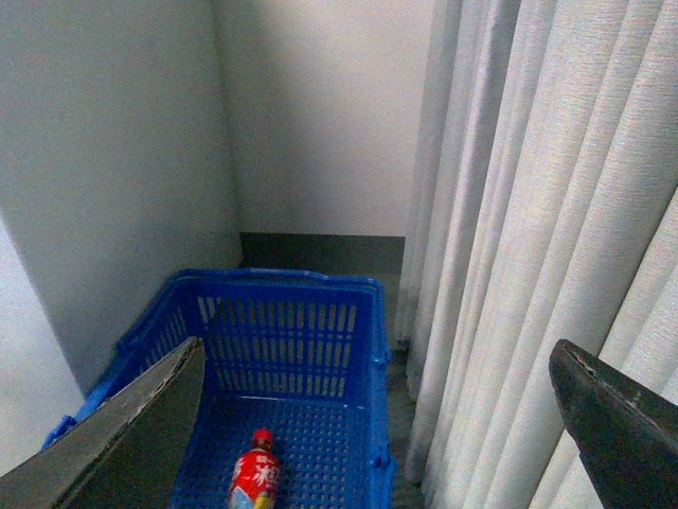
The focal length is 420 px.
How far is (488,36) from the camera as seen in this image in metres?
0.383

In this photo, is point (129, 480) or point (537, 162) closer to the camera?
point (129, 480)

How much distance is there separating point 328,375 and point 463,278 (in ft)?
1.058

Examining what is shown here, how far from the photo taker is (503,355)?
0.380 metres

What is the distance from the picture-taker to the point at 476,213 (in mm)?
468

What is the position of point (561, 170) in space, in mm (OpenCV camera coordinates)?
(153, -61, 288)

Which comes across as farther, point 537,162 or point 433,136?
point 433,136

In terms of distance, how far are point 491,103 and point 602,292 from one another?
22.2 centimetres

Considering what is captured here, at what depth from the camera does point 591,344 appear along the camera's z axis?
11.06 inches

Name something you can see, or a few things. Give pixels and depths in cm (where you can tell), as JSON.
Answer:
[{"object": "blue slotted basket", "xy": [278, 278]}, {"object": "drink", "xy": [255, 475], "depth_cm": 56.6}]

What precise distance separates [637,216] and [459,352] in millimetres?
313

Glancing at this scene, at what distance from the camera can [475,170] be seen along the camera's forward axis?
443mm

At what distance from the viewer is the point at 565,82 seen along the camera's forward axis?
0.280m

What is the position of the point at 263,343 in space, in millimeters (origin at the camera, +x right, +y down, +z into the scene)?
(-126, 138, 696)

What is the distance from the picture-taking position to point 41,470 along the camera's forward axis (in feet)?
0.200

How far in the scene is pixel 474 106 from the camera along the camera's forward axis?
16.45 inches

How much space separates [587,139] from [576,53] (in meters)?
0.058

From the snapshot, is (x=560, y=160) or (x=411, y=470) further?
(x=411, y=470)
